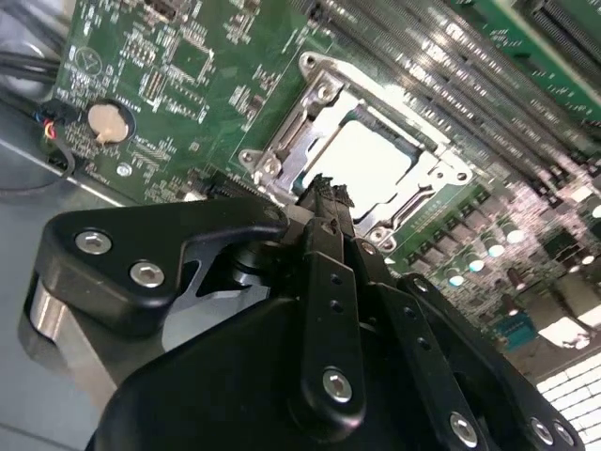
1. How far back from the lens is the spot at (82,357)?
A. 4.1 cm
B. 6.7 cm
B.
2. Tell me which of the spot at (77,311) and the spot at (76,158) sits nearer to the lens.
A. the spot at (77,311)
B. the spot at (76,158)
A.
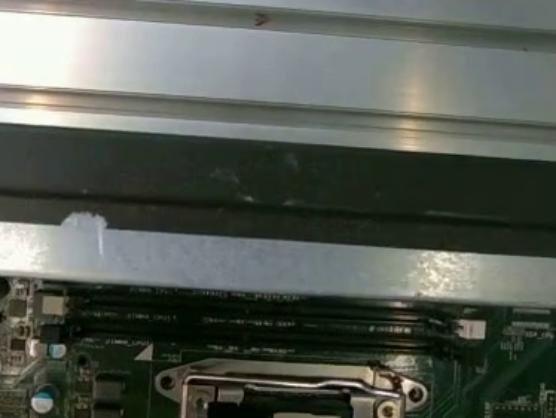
3. How far back from the lens is the spot at (370,378)?
A. 11.1 cm
B. 7.8 cm
C. 22.7 cm
D. 15.9 cm
C.
4. Tell me which of the spot at (364,226) and the spot at (477,100) sits nearer to the lens.
A. the spot at (364,226)
B. the spot at (477,100)
A.
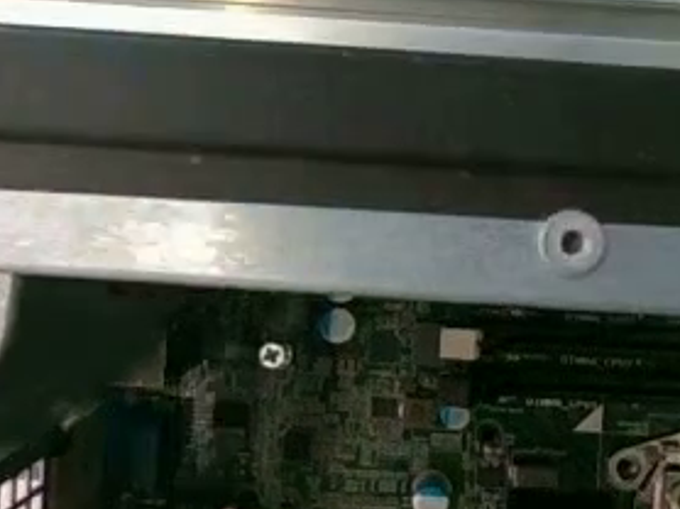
5. How far back from the lens is the spot at (280,196)?
A. 5.0 cm
B. 7.4 cm
B.
6. Tell me which of the spot at (649,473) and the spot at (417,96) sits nearer to the lens.
A. the spot at (649,473)
B. the spot at (417,96)
B.
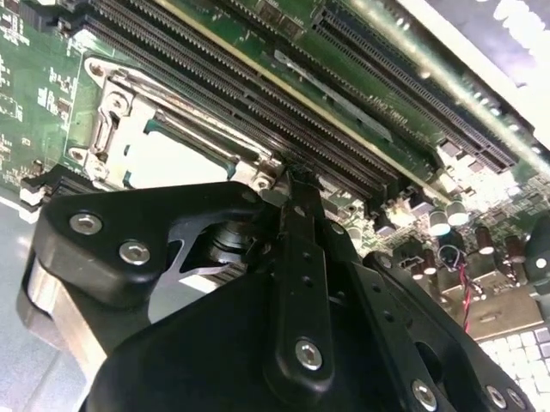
7. How far back from the lens is the spot at (500,283)?
A. 16.4 cm
B. 7.8 cm
A.
8. Tell me which of the spot at (197,344) and the spot at (46,64) sits nearer to the lens.
A. the spot at (46,64)
B. the spot at (197,344)
B.
